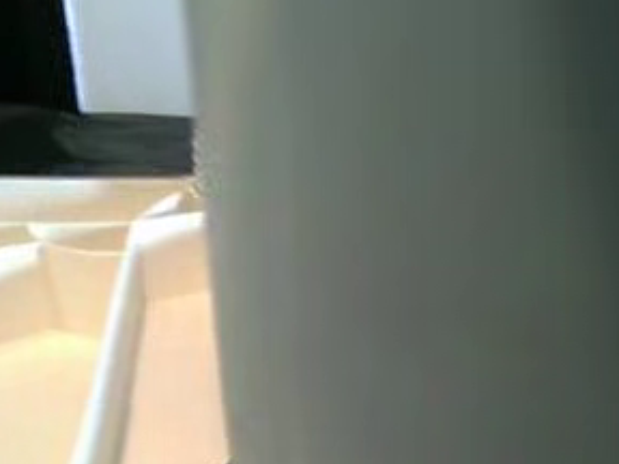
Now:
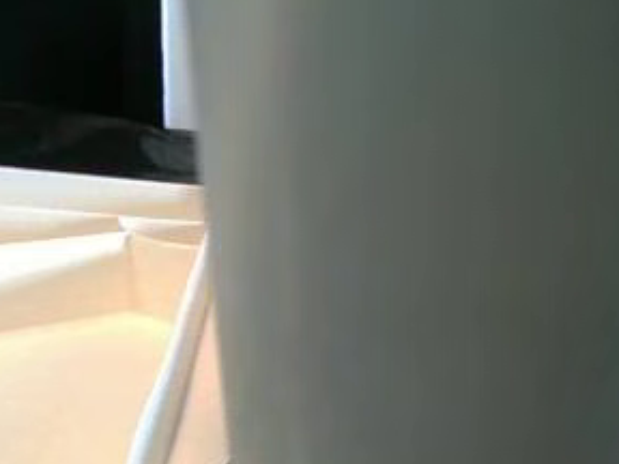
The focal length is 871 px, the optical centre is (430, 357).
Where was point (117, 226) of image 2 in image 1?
[27, 235]
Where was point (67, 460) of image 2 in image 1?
out of view
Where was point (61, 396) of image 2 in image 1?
out of view
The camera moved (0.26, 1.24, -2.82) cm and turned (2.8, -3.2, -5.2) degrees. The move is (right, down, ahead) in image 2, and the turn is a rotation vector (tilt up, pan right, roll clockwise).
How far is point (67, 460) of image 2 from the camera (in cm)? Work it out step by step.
Match in image 1: out of view, so can't triangulate
Depth by eye: about 24.3 cm
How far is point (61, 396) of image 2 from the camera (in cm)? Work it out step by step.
Match in image 1: out of view, so can't triangulate
Depth by eye: about 27.7 cm
